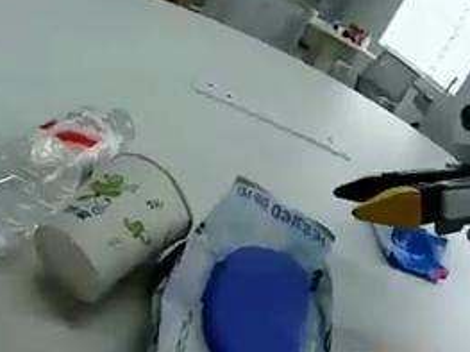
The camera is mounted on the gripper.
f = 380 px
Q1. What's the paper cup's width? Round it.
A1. I'd say 0.05 meters.

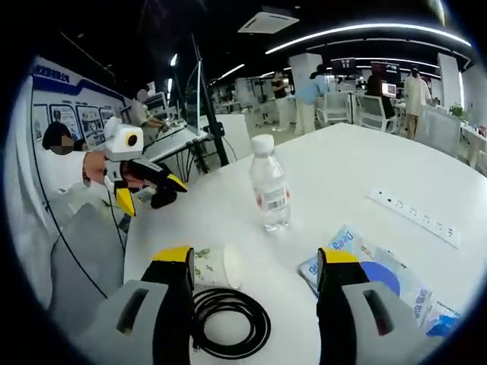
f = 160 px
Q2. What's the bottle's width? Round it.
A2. I'd say 0.05 meters.

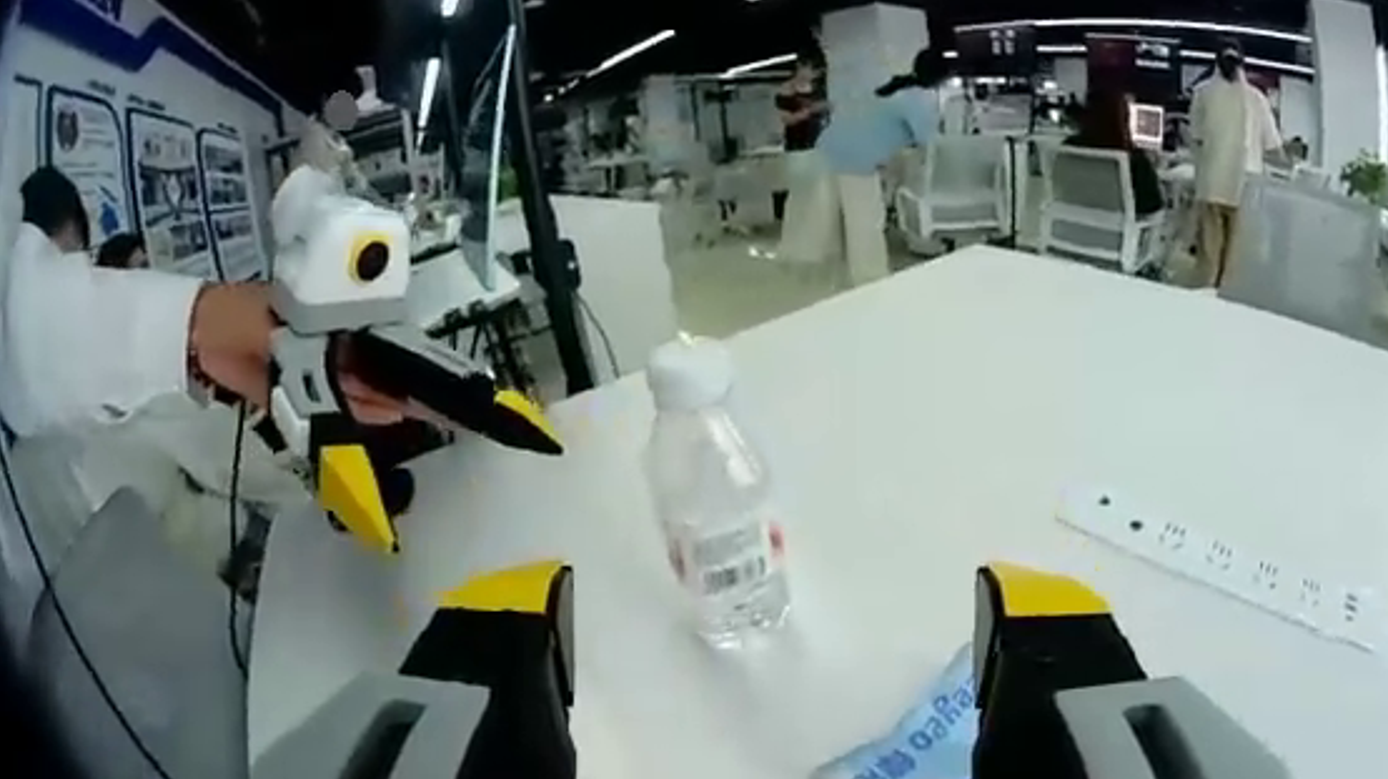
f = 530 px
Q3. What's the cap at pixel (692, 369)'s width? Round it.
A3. I'd say 0.03 meters.

